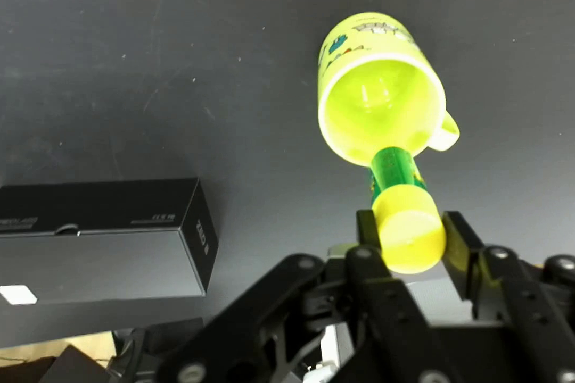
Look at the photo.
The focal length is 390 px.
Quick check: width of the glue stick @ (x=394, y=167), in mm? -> around 26 millimeters
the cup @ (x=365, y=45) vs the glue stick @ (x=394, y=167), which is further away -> the cup
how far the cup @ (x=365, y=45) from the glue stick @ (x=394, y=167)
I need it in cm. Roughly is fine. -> around 10 centimeters
